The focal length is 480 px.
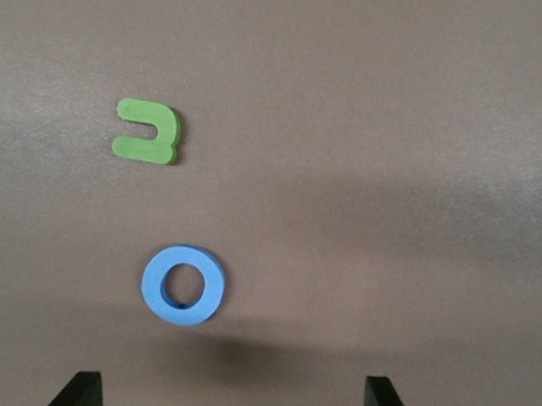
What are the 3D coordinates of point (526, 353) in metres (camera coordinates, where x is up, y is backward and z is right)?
(-0.063, -0.200, 0.107)

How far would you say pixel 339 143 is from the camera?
19.5cm

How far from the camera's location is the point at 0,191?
199 mm

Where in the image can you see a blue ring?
(185, 284)

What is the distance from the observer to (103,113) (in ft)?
0.644

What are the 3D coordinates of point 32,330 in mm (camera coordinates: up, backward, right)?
(-55, -203, -103)

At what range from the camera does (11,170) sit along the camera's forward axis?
199mm

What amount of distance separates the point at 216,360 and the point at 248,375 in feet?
0.048

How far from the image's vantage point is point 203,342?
20.2cm

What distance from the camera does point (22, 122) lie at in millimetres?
197

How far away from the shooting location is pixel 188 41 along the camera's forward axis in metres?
0.194

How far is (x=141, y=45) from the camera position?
19.4 centimetres

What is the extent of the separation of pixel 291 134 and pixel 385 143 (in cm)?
3.8

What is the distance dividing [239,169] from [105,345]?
95mm

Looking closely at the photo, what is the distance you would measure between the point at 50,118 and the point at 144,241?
63 millimetres
